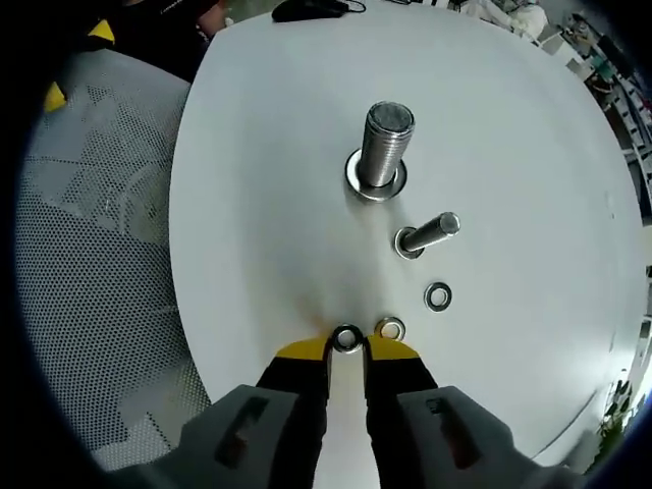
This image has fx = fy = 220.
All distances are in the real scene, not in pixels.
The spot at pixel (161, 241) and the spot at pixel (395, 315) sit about 21.2 centimeters from each other.
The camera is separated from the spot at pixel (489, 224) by 13.1 centimeters.
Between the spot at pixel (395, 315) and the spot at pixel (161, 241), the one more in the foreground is the spot at pixel (395, 315).
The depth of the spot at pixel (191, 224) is 14.0 centimeters.
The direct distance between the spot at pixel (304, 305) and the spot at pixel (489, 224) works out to 14.3 centimeters.
